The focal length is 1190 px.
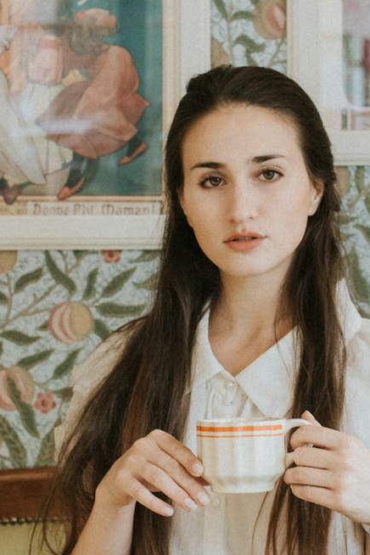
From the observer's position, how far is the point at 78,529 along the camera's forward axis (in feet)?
5.92

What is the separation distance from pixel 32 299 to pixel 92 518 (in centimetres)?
79

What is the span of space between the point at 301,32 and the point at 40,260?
68cm

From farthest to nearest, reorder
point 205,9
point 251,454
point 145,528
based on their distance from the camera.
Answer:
point 205,9
point 145,528
point 251,454

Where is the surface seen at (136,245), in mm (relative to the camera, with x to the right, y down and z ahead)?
(-95, -62, 2332)

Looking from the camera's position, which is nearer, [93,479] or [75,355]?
[93,479]

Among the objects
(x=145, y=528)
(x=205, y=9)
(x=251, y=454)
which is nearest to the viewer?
(x=251, y=454)

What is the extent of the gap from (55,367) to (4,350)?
4.1 inches

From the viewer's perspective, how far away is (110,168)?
2.33 metres

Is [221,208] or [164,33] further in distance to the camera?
[164,33]

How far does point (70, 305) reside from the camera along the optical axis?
92.7 inches

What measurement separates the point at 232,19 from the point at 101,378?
2.72 feet

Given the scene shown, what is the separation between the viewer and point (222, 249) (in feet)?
5.65

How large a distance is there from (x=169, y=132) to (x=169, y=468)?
25.4 inches

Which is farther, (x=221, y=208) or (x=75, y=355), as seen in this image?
(x=75, y=355)

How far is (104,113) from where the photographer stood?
91.8 inches

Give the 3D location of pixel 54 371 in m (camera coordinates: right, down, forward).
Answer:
(-0.25, 0.18, 2.36)

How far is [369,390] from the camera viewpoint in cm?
168

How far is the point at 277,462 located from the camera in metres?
1.35

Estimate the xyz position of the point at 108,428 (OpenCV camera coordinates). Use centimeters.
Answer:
(-12, 23, 181)

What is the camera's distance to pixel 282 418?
5.08 ft

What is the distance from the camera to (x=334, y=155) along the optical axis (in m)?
2.30

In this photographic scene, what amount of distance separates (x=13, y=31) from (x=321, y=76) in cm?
61
